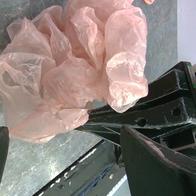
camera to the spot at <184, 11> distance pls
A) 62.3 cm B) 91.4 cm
A)
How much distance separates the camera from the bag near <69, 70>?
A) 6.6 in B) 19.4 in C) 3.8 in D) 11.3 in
A)
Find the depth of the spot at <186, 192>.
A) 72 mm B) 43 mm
A)
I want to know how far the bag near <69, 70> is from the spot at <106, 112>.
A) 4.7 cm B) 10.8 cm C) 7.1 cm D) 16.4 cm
C)
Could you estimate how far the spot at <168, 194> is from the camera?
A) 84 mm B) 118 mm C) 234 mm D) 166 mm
A)
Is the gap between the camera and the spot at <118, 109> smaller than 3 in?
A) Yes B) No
B)
